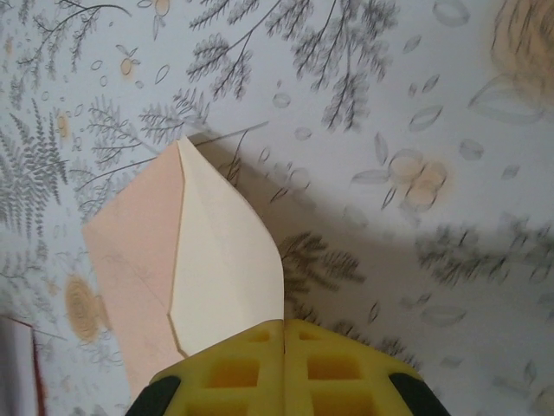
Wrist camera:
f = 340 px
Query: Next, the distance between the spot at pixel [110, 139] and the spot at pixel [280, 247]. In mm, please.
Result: The distance is about 122 mm.
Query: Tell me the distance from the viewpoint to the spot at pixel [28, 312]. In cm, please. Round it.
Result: Approximately 28 cm.
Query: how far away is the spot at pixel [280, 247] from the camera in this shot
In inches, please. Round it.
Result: The camera is 5 in from the spot at pixel [280, 247].
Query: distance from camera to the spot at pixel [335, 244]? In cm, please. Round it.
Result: Maybe 12 cm.
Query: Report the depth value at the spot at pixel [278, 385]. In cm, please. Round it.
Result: Looks like 6 cm.
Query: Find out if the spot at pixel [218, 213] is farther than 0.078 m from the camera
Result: Yes.
